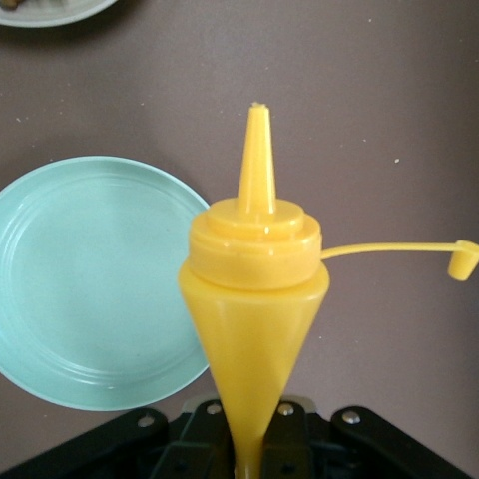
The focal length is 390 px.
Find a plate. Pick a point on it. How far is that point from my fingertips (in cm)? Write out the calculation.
Where the fingertips would meet: pixel (256, 381), depth ≈ 16.4 cm
Plate: pixel (74, 308), depth ≈ 30.5 cm
Ahead = object depth − fingertip depth = 30.5 − 16.4 = 14.1 cm
Right of the fingertips ≈ -15.4 cm
Down from the fingertips ≈ -0.6 cm
Straight-line distance = √(ahead² + right² + down²) = √(14.1² + (-15.4)² + (-0.6)²) = 20.9 cm
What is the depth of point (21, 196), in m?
0.272
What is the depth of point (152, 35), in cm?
29.0
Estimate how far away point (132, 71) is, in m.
0.291
